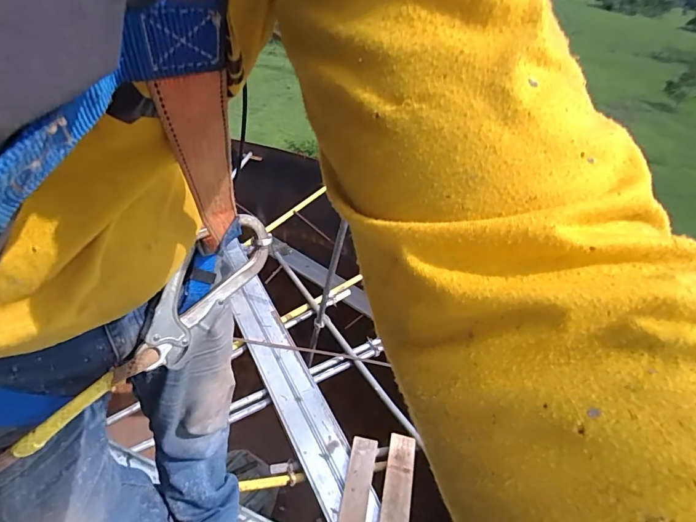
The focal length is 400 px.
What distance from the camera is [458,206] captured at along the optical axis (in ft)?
0.366

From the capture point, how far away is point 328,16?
132 millimetres

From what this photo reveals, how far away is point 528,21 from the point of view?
0.112 metres

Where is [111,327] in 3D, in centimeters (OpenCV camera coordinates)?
(-24.6, 6.9, 42.1)

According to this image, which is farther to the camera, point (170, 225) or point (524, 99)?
point (170, 225)

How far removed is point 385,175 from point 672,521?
10.3 cm

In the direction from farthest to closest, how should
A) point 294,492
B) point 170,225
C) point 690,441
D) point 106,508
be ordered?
point 294,492
point 106,508
point 170,225
point 690,441

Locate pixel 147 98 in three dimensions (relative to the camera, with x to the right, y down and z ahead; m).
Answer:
(-0.100, -0.081, 0.203)

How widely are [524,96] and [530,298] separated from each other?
0.055m

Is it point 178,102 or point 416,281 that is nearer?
point 416,281

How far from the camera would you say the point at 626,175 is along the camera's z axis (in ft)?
0.369

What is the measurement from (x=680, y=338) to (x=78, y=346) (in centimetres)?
47.6

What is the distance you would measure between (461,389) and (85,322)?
325 millimetres

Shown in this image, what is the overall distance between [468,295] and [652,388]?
46 mm

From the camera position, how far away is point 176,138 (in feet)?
0.765

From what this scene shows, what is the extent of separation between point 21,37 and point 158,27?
60 mm

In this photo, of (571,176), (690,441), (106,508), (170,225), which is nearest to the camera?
(690,441)

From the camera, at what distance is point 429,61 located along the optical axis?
0.115 metres

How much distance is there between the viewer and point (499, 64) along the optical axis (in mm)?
110

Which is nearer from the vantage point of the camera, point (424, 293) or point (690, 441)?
point (690, 441)

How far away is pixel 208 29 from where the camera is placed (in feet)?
0.583

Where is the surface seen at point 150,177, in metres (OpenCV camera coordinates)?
(-0.125, -0.053, 0.256)

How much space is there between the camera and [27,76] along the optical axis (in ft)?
0.402
